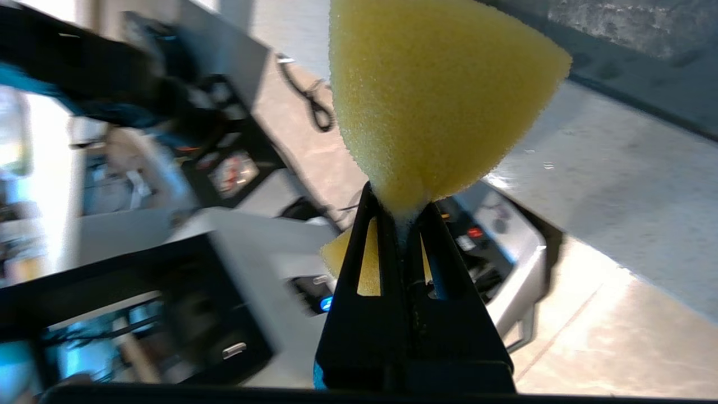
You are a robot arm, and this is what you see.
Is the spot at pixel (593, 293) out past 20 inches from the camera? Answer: yep
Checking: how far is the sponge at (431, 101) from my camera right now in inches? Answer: 3.7 inches
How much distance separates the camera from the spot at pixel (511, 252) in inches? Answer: 35.2 inches
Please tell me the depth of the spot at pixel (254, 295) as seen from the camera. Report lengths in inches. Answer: 8.8 inches
